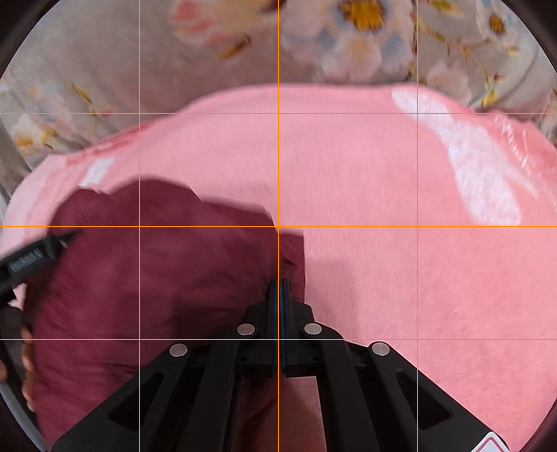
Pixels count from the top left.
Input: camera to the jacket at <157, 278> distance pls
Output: 87 mm.
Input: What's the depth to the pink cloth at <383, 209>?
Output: 164 mm.
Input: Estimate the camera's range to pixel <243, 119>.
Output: 242 mm.
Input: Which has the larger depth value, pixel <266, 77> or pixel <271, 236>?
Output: Pixel <266, 77>.
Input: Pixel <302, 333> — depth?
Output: 74 mm.
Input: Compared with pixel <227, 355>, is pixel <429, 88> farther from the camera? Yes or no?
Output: Yes.
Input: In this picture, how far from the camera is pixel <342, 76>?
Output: 280 mm.
